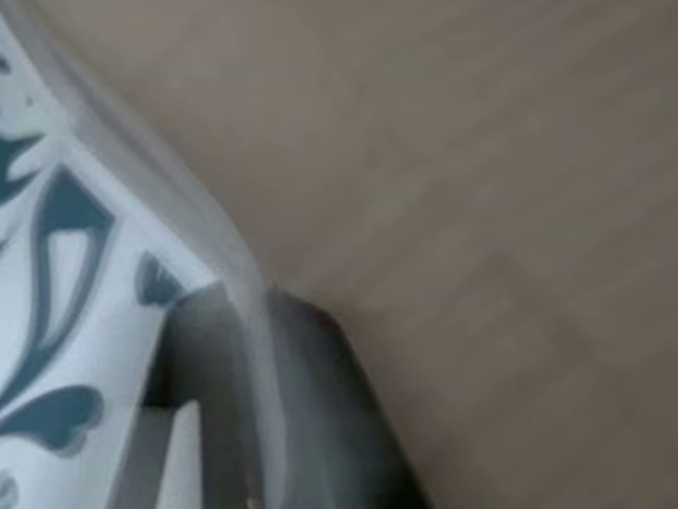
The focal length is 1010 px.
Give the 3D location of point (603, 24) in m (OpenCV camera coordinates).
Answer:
(0.054, -0.048, 0.228)

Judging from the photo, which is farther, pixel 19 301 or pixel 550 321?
pixel 550 321

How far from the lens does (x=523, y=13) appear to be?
0.230 meters

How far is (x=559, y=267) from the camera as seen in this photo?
8.05 inches

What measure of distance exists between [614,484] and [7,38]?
152 millimetres

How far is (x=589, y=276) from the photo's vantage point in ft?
0.668

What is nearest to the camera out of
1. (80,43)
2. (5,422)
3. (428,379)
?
(5,422)

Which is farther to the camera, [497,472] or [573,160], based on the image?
[573,160]

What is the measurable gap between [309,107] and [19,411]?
9.3cm

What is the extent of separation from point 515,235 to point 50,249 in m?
0.091

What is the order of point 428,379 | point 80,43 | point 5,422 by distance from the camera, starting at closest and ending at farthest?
point 5,422
point 428,379
point 80,43

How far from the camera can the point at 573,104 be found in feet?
0.723

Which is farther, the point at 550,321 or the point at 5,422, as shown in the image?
the point at 550,321

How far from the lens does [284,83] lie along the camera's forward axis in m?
0.224

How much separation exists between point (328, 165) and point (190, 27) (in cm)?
4.8

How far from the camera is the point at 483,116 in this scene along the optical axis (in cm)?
22.0

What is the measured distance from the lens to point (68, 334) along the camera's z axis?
174mm

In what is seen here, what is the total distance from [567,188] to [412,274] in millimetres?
36

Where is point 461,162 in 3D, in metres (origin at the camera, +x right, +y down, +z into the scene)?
(0.024, -0.019, 0.215)

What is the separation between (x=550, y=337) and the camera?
198 millimetres

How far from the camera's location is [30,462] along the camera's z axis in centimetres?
16.6

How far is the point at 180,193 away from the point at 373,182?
40mm

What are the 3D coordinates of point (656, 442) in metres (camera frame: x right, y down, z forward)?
(0.056, 0.034, 0.189)
